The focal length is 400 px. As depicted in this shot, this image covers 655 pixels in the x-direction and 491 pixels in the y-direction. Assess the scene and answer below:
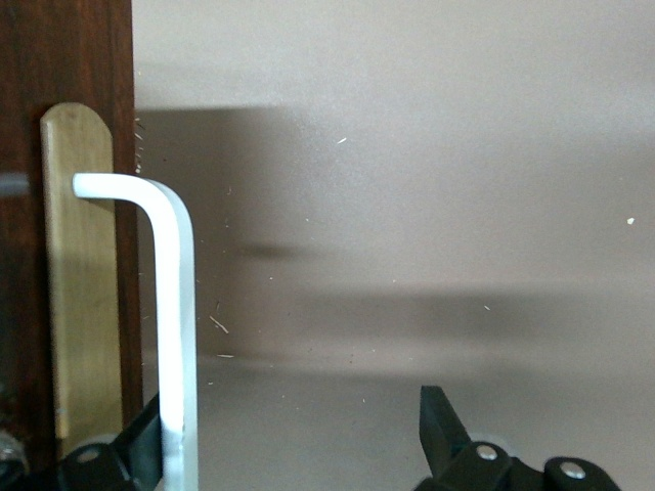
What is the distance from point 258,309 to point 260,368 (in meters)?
0.04

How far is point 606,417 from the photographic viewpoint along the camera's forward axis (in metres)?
0.26

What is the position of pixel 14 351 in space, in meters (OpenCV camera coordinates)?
(-0.094, 0.030, 0.117)

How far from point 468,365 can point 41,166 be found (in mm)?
253

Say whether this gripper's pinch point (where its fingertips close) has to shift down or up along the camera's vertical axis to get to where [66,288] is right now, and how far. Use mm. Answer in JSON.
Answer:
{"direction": "up", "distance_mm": 50}

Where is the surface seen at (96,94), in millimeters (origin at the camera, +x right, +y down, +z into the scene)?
(-83, -55, 140)

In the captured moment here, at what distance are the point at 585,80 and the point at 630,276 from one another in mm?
126

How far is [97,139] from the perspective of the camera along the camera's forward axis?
0.13 m

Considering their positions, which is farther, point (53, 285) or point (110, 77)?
point (110, 77)

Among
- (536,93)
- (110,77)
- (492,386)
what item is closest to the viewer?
(110,77)

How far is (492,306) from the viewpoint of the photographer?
0.851 feet

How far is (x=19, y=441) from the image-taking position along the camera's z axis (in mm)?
119

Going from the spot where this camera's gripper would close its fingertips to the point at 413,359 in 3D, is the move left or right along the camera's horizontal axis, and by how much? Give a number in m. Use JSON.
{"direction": "right", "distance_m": 0.067}

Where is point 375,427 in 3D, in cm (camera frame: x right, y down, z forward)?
(3.1, 12.3, 27.5)

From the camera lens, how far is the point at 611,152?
0.798ft

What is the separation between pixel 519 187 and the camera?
0.25 metres

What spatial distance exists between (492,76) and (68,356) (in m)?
0.26

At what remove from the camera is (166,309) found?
119mm

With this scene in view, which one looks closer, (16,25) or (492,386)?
(16,25)

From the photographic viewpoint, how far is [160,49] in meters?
0.26

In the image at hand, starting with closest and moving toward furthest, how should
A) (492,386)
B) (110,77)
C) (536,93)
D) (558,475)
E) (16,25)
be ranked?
(558,475) < (16,25) < (110,77) < (536,93) < (492,386)

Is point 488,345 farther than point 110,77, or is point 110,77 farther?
point 488,345

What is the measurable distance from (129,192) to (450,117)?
0.656ft

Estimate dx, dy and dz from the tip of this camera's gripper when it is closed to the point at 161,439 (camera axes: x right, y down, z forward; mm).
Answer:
(-44, -2, -38)

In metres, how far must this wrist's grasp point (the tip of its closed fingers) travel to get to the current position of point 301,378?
0.12

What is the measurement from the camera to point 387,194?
0.26 meters

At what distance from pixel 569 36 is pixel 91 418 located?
12.30 inches
